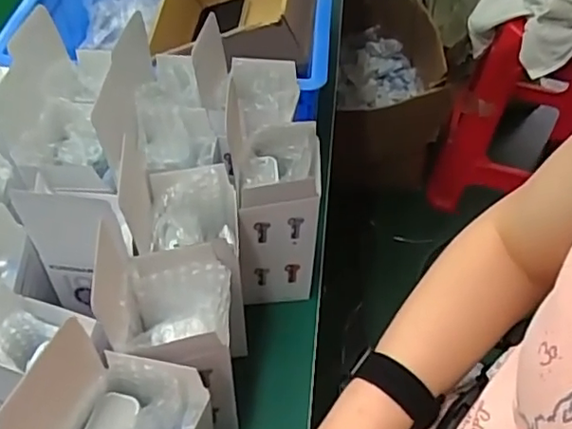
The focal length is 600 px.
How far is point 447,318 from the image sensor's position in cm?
40.0

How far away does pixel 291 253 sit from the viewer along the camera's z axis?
0.557m

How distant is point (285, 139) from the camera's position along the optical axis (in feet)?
1.712

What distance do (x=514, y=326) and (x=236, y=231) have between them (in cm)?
23.1

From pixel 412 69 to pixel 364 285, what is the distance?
624 mm

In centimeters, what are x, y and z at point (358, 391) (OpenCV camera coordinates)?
(4.6, 11.2, 38.2)

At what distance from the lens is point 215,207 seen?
0.486 metres

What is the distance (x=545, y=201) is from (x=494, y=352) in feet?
0.346

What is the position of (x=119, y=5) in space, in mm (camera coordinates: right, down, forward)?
(-226, -285, 818)

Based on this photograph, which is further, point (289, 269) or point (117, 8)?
point (117, 8)

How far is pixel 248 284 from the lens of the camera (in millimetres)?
586

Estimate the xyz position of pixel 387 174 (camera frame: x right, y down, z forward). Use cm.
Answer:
(26.8, -10.6, 158.6)

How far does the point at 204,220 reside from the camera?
0.490 m

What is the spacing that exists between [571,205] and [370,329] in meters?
1.132

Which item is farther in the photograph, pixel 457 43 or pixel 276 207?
pixel 457 43

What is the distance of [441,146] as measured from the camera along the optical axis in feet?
5.065

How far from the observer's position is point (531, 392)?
238 mm

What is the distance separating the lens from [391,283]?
1.465m

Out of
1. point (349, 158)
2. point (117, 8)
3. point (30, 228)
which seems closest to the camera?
point (30, 228)

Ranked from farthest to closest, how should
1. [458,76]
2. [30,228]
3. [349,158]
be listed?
[349,158]
[458,76]
[30,228]

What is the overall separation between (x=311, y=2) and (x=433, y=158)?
81.6cm

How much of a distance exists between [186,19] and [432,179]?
0.951 m

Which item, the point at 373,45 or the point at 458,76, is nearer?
the point at 458,76
